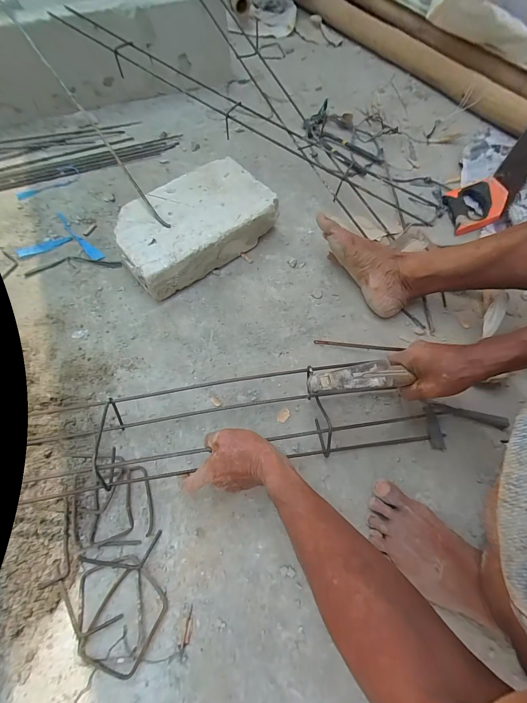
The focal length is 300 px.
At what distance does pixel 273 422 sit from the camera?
0.487 metres

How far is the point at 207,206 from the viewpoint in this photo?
1.964ft

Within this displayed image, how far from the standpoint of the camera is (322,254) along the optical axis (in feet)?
2.137

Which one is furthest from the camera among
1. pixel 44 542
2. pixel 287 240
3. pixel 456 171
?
pixel 456 171

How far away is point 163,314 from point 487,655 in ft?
2.173

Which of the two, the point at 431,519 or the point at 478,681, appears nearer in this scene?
the point at 478,681

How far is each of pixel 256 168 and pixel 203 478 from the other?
0.753m

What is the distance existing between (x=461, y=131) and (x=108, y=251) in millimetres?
990

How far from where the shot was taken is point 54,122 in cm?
87.4

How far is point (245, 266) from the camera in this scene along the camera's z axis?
63.4cm

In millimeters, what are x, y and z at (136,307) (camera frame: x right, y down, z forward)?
(-247, -86, 583)

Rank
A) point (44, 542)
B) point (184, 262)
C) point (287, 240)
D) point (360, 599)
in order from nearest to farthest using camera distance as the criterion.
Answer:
1. point (360, 599)
2. point (44, 542)
3. point (184, 262)
4. point (287, 240)

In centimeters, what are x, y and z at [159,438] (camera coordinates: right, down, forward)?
(-16.5, 13.7, 47.5)

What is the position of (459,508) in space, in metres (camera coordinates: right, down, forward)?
(0.280, 0.223, 0.428)

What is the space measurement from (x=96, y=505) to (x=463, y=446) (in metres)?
0.551

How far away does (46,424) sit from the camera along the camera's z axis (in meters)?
0.467

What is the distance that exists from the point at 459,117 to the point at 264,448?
1.096 meters

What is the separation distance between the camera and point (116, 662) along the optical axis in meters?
0.354

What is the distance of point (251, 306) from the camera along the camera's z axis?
58.5 cm

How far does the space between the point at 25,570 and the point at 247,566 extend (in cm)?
28.2

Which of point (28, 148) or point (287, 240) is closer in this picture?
point (287, 240)

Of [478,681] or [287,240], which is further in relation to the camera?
[287,240]

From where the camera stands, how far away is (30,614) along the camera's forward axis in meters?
0.372
